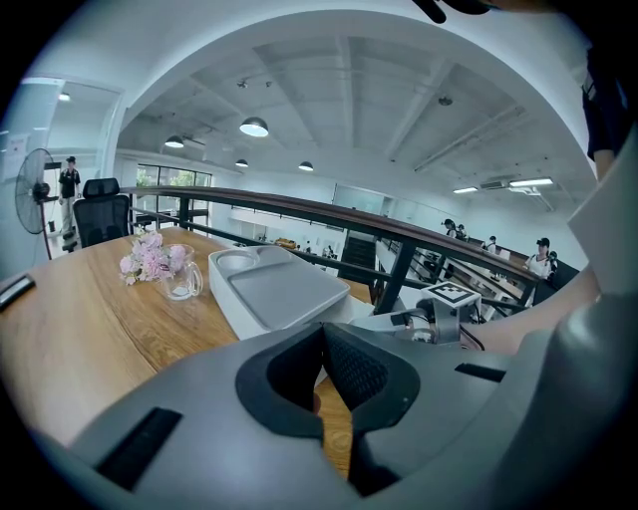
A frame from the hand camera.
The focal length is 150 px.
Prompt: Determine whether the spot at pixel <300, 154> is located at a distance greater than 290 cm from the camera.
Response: Yes.

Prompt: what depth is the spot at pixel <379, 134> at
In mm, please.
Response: 3867

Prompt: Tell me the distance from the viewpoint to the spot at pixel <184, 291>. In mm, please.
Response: 268

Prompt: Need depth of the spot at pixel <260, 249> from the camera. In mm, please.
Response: 377

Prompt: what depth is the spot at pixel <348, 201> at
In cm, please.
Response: 574.3

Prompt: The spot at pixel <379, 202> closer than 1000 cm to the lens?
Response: Yes.

